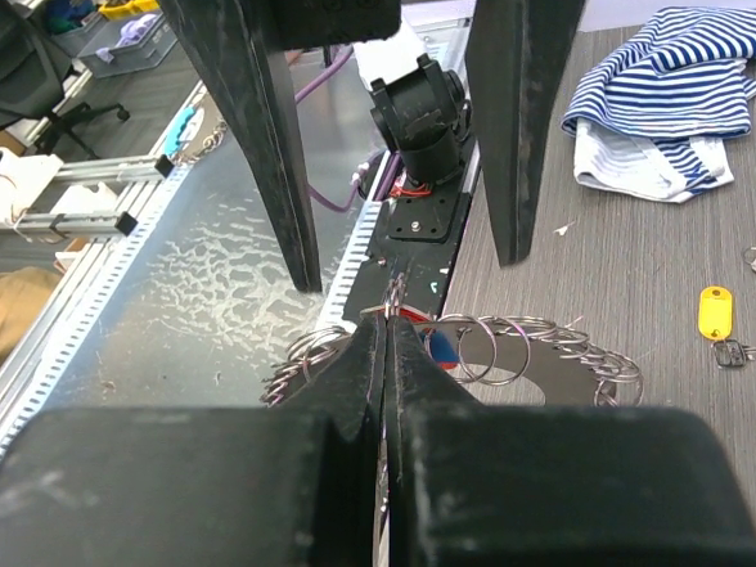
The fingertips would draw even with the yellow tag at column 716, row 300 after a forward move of 15.4 centimetres.
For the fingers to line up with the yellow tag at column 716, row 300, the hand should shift 26.2 centimetres to the right.
